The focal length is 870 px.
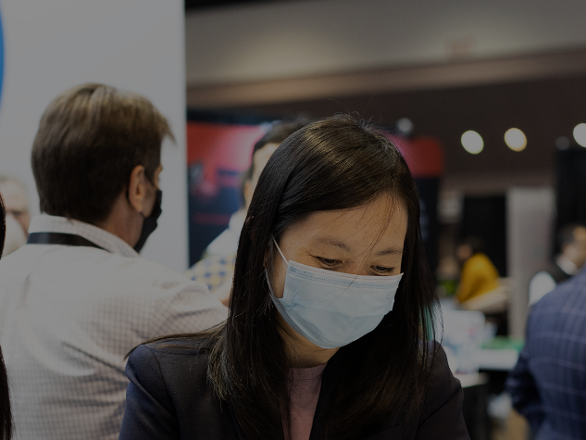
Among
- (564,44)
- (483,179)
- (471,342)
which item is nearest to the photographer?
(471,342)

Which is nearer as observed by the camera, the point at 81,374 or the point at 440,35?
the point at 81,374

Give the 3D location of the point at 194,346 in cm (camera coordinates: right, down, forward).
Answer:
(-19, 24, 164)

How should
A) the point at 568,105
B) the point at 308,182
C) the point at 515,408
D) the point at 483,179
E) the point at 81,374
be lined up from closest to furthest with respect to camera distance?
the point at 308,182 → the point at 81,374 → the point at 515,408 → the point at 568,105 → the point at 483,179

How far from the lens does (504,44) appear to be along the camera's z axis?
9.46 m

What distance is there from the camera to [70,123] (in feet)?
7.01

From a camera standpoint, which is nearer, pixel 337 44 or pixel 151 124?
pixel 151 124

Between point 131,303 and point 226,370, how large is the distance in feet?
1.48

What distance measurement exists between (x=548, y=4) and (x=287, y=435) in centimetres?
837

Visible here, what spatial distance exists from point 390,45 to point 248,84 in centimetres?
178

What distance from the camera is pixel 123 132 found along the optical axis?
2.16 metres

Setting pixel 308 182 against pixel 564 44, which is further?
pixel 564 44

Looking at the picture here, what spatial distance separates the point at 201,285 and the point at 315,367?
45 cm

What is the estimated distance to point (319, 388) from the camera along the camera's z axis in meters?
1.69

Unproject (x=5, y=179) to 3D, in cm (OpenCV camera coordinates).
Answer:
(-88, -12, 261)

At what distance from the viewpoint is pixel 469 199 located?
15.3 metres

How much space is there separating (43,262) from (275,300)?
73cm

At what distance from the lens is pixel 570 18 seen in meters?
9.10

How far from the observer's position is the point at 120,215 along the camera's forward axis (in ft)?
7.13

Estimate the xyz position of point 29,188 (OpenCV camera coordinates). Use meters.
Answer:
(-0.79, -0.09, 2.56)

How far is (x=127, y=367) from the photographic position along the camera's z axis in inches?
64.2

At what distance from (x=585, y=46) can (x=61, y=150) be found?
796 cm

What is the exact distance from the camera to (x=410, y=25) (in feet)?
32.2
